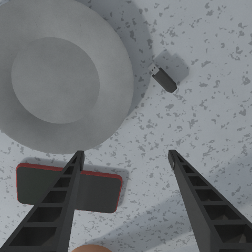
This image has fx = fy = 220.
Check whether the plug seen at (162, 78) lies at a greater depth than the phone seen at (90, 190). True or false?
false
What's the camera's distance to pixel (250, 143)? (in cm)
31.9 centimetres
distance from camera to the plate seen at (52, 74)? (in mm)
259 millimetres
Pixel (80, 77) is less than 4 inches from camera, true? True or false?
false
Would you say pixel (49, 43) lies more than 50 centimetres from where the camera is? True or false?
false
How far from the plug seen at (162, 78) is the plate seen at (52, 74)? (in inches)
5.2 inches
